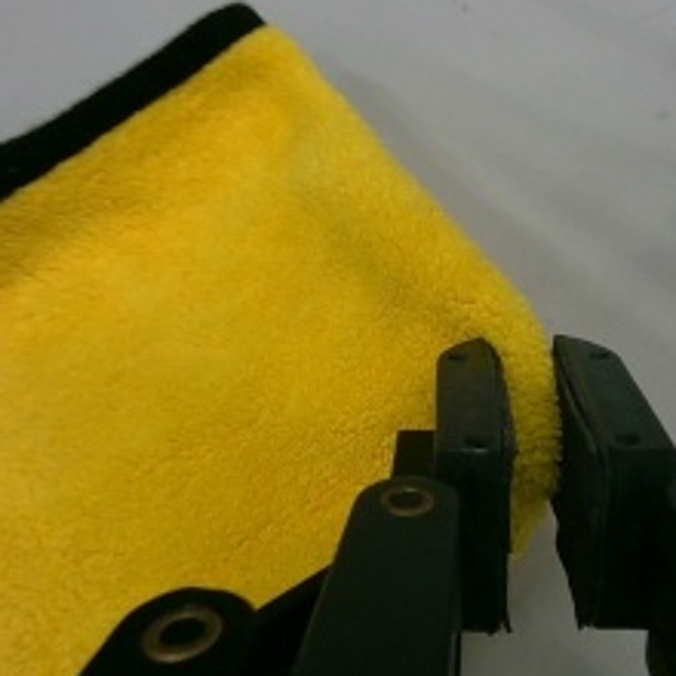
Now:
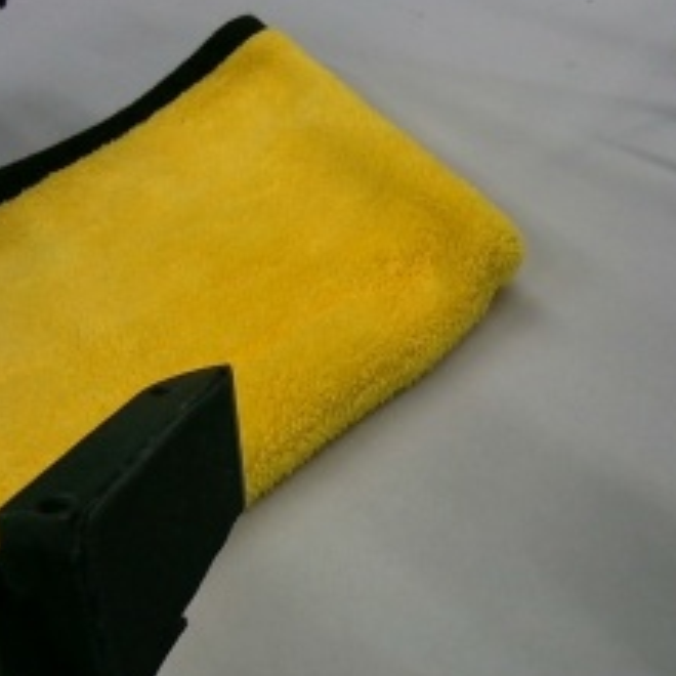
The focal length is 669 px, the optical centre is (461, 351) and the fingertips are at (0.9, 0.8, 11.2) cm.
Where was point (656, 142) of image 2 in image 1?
out of view
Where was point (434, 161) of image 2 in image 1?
[473, 255]
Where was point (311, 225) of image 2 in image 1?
[298, 355]
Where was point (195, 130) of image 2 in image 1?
[159, 177]
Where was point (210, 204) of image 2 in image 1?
[175, 309]
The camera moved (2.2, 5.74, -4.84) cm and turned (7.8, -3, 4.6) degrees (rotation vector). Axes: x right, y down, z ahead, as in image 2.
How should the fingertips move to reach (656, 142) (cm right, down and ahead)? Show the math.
Same point in image 1: out of view, so can't triangulate
Depth ≈ 20.8 cm
Right of the camera = (x - centre x) · depth / focal length = (656 - 461) · 20.8 / 669 = 6.1 cm
Down from the camera = (y - centre y) · depth / focal length = (142 - 351) · 20.8 / 669 = -6.5 cm
From the fingertips = (right, down, depth) - fingertips = (6.1, -6.5, 20.8) - (0.9, 0.8, 11.2) = (5.2, -7.3, 9.6) cm
Is that point where the fingertips would close? no
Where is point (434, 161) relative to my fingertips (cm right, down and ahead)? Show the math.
Same point in image 1: (473, 255)
Lens distortion: small
Without the rotation = (473, 255) rotated by (-7.8, 3, -4.6) degrees = (504, 345)
Disparity in y = 345 - 161 = 184 px
Pixels from centre = 345 - 351 = -6 px
Depth = (focal length · move down - pixels from centre · move ahead) / disparity = (669 · 5.74 - (-6) · (-4.84)) / 184 = (3840.06 - 29.04) / 184 = 3811.02 / 184 = 20.7 cm
Right of the camera = (x - centre x) · depth / focal length = (434 - 461) · 20.7 / 669 = -0.8 cm
Down from the camera = (y - centre y) · depth / focal length = (161 - 351) · 20.7 / 669 = -5.9 cm
From the fingertips = (right, down, depth) - fingertips = (-0.8, -5.9, 20.7) - (0.9, 0.8, 11.2) = (-1.7, -6.7, 9.5) cm
Is that point where the fingertips would close? no
